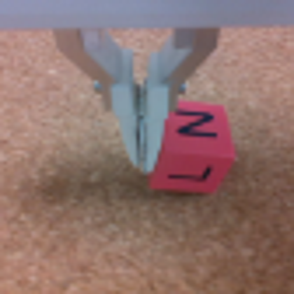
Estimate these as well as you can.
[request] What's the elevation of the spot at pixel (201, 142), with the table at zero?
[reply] 0.040 metres
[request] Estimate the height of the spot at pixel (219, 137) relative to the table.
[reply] 0.038 metres
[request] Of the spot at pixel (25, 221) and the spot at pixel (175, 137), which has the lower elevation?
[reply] The spot at pixel (25, 221)
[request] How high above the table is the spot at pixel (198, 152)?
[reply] 0.040 metres
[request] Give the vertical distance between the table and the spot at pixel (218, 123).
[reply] 0.038 metres
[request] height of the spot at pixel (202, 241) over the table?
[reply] 0.000 metres
